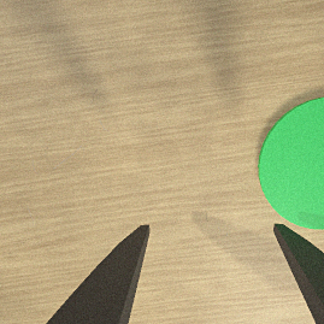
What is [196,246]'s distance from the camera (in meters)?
0.203

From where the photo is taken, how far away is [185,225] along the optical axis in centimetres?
20.0

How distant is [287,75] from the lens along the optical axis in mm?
166

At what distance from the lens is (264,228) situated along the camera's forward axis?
0.639 feet

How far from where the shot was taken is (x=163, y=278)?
8.38 inches

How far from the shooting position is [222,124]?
178 mm

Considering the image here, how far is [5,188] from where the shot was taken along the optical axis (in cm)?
20.5

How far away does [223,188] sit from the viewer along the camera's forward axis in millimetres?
190

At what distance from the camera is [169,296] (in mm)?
217
